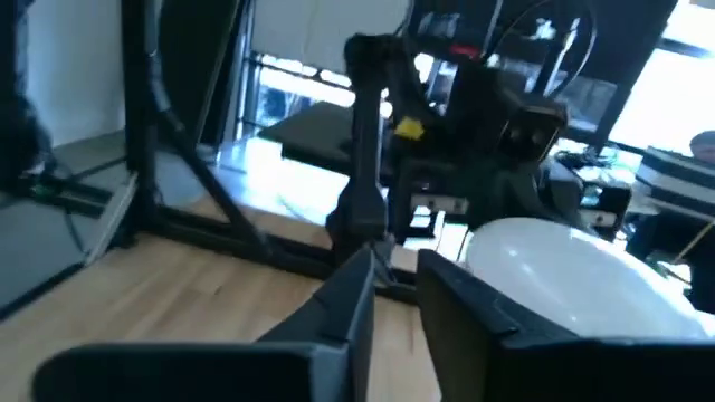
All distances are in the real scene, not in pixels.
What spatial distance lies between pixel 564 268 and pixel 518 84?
0.18m

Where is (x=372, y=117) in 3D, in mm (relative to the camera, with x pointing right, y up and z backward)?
(14, 128, -549)

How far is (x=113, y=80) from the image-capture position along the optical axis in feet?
8.67

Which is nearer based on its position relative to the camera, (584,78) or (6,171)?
(6,171)

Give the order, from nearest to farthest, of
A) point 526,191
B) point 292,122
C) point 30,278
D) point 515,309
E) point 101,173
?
1. point 515,309
2. point 526,191
3. point 30,278
4. point 292,122
5. point 101,173

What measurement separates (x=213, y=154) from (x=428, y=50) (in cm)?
213.5

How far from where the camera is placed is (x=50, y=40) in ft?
7.05

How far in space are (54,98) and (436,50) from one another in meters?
2.51

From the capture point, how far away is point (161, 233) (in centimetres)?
61.7

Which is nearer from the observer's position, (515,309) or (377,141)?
(515,309)

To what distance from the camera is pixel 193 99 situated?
2.48 metres

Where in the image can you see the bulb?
[581, 274]

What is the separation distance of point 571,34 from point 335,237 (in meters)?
1.01

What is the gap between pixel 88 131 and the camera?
2.56m

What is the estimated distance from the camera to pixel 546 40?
3.500ft

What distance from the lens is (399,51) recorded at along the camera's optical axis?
0.48m

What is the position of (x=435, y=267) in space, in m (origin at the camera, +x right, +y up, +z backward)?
(0.018, -0.016, -0.090)

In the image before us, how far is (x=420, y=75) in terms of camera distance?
0.46m
